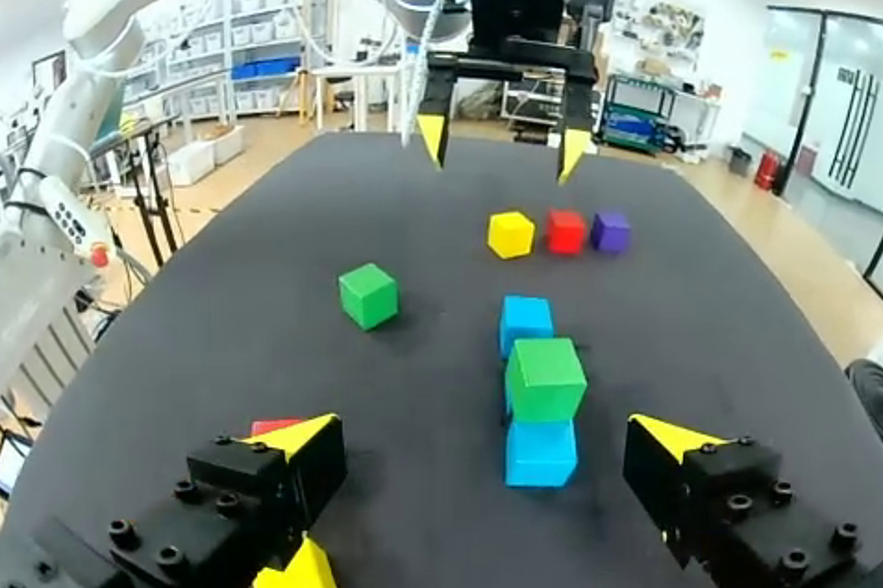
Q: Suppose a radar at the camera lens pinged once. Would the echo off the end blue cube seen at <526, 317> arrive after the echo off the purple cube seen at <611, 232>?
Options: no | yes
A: no
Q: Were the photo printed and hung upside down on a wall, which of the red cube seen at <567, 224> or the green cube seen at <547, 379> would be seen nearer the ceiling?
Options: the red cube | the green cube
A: the green cube
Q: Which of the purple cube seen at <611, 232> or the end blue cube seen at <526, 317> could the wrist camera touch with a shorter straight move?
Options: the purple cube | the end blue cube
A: the end blue cube
